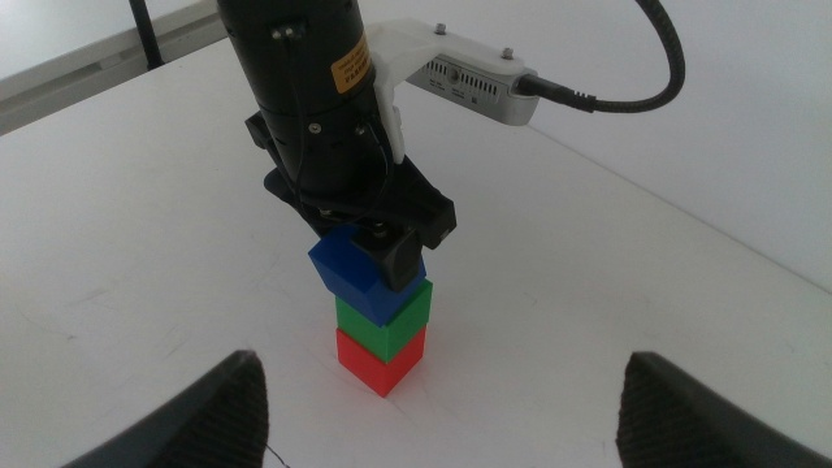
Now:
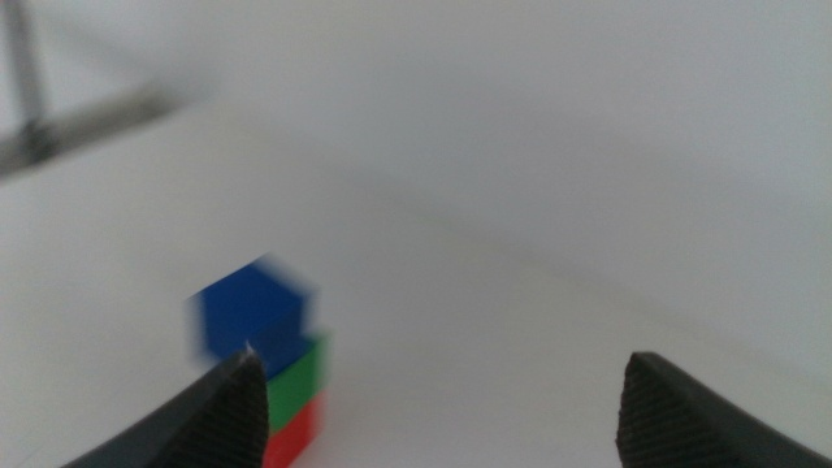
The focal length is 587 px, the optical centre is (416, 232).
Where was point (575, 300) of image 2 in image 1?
[686, 253]
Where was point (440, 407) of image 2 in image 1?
[536, 355]
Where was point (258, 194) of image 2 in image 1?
hidden
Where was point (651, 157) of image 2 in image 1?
[800, 111]
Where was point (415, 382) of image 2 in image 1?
[514, 328]
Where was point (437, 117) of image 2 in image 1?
[558, 43]
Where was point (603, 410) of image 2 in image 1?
[702, 373]
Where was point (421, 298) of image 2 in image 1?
[525, 240]
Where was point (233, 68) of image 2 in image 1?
out of view
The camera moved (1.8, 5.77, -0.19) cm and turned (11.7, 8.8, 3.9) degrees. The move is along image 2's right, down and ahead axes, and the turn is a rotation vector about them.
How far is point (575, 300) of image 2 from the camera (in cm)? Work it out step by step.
Same point in image 1: (686, 253)
Lens distortion: small
Without the rotation = (686, 253) rotated by (-11.7, -8.8, -3.9) degrees = (593, 356)
Disparity in y = 356 - 300 = 56 px
Pixels from centre = 356 - 232 = 124 px
Depth = (focal length * move down - pixels from centre * move ahead) / disparity = (587 * 5.77 - 124 * (-0.19)) / 56 = (3386.99 - (-23.56)) / 56 = 3410.55 / 56 = 60.9 cm
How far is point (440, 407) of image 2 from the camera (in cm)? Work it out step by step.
Same point in image 1: (536, 355)
Lens distortion: small
Without the rotation = (536, 355) rotated by (-11.7, -8.8, -3.9) degrees = (461, 478)
Disparity in y = 478 - 407 = 71 px
Pixels from centre = 478 - 232 = 246 px
Depth = (focal length * move down - pixels from centre * move ahead) / disparity = (587 * 5.77 - 246 * (-0.19)) / 71 = (3386.99 - (-46.74)) / 71 = 3433.73 / 71 = 48.4 cm
